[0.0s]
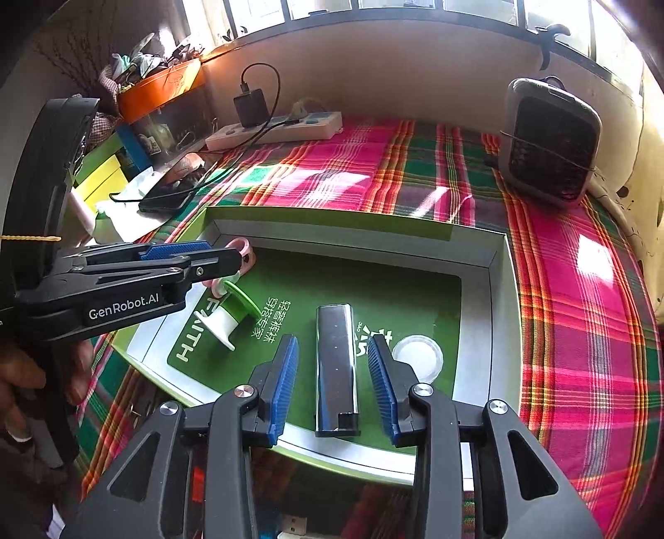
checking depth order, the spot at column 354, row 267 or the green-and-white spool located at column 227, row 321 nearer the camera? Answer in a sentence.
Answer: Between the spot at column 354, row 267 and the green-and-white spool located at column 227, row 321, the one that comes first in depth is the green-and-white spool located at column 227, row 321.
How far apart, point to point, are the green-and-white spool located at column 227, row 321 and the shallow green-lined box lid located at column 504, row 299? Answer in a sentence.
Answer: The distance from the green-and-white spool located at column 227, row 321 to the shallow green-lined box lid located at column 504, row 299 is 6.6 inches.
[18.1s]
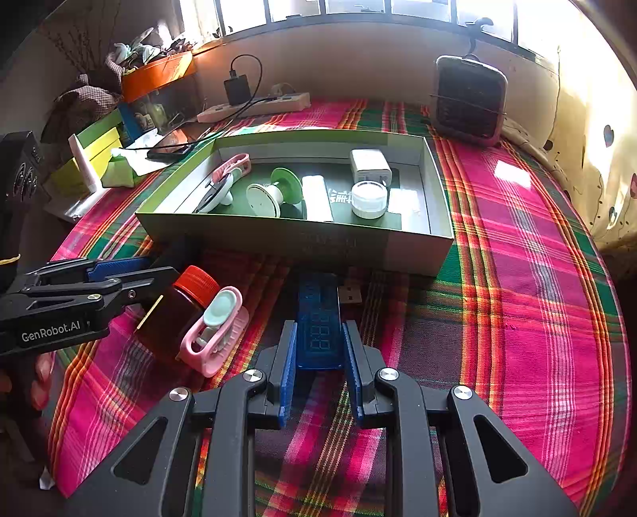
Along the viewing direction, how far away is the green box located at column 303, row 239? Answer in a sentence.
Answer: By my estimate, the green box located at column 303, row 239 is 5.8 inches from the camera.
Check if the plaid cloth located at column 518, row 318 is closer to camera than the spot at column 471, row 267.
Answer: yes
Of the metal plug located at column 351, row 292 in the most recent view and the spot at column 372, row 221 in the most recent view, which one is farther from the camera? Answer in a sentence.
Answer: When the spot at column 372, row 221 in the most recent view and the metal plug located at column 351, row 292 in the most recent view are compared by camera distance, the farther is the spot at column 372, row 221 in the most recent view.
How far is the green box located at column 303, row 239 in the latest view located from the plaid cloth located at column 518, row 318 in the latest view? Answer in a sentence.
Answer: The green box located at column 303, row 239 in the latest view and the plaid cloth located at column 518, row 318 in the latest view sit about 6.0 inches from each other.
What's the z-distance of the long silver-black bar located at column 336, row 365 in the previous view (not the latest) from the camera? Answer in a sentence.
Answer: The long silver-black bar located at column 336, row 365 in the previous view (not the latest) has a depth from the camera of 5.1 inches.
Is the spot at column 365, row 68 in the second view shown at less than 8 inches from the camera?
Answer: no
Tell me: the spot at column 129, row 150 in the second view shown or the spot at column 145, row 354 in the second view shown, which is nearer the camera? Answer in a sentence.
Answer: Comparing the spot at column 129, row 150 in the second view shown and the spot at column 145, row 354 in the second view shown, the smaller distance from the camera belongs to the spot at column 145, row 354 in the second view shown.
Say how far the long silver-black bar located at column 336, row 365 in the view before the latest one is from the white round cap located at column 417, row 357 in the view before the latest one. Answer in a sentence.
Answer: The estimated distance from the white round cap located at column 417, row 357 in the view before the latest one to the long silver-black bar located at column 336, row 365 in the view before the latest one is 1.7 inches.
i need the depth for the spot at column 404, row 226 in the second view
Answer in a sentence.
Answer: The spot at column 404, row 226 in the second view lies at roughly 6.9 inches from the camera.
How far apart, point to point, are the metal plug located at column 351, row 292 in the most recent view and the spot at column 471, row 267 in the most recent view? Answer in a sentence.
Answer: The distance from the metal plug located at column 351, row 292 in the most recent view to the spot at column 471, row 267 in the most recent view is 3.5 inches.
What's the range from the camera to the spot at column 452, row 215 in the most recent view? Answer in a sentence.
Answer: From the lens, the spot at column 452, row 215 in the most recent view is about 7.2 inches away.
